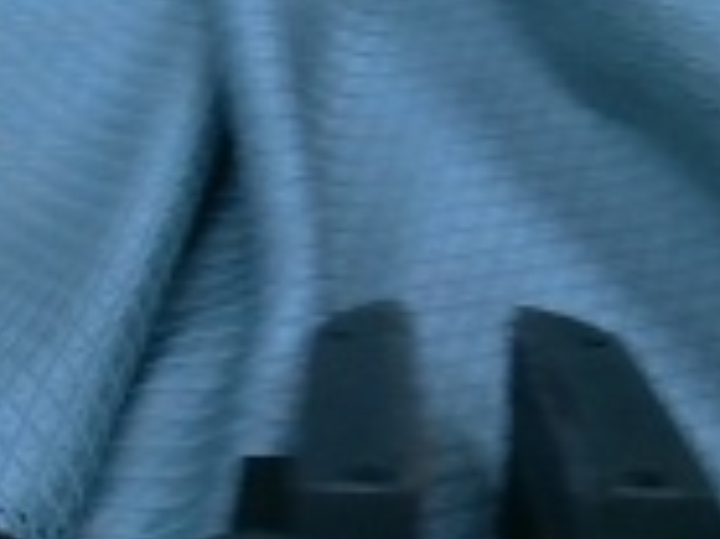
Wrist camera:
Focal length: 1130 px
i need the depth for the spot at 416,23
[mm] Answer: 130
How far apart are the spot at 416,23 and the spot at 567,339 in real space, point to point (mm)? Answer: 52
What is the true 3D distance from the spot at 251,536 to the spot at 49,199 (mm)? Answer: 55
